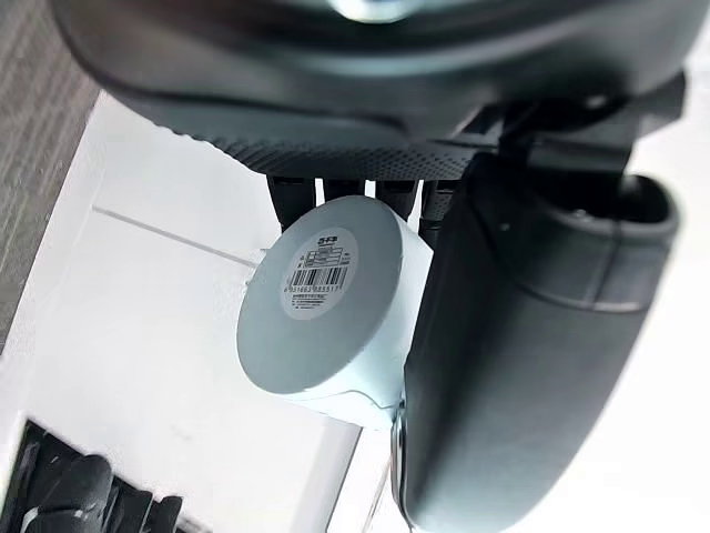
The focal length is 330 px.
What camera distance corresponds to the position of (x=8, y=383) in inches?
25.07

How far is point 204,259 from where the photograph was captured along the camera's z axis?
0.55 m

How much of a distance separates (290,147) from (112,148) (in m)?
0.75

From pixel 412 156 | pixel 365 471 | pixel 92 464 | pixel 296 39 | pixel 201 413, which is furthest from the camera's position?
pixel 201 413

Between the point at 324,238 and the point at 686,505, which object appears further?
the point at 686,505

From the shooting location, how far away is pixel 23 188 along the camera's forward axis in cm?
59.3

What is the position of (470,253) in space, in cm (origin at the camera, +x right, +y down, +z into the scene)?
(1.4, -0.4, 4.7)

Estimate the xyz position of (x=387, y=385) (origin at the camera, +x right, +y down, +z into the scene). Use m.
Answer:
(0.004, 0.026, 0.085)

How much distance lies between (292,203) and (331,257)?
3.6 cm

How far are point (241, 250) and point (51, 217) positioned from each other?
0.45m

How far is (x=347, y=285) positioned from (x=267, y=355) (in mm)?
33

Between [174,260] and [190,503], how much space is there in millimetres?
388

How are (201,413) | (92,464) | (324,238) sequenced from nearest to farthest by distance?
(324,238)
(92,464)
(201,413)

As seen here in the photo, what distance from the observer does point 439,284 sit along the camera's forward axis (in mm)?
55

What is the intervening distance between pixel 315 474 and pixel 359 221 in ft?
1.54

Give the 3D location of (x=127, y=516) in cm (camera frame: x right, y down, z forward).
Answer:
(-17.5, 16.8, 23.4)

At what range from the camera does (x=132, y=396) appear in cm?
55.8

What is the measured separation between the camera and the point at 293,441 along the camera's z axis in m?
0.48

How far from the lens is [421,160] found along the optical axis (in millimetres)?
88

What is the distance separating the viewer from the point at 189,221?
560 mm

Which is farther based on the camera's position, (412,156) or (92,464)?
(92,464)

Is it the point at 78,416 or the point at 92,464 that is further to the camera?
the point at 78,416

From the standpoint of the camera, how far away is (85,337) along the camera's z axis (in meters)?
0.60
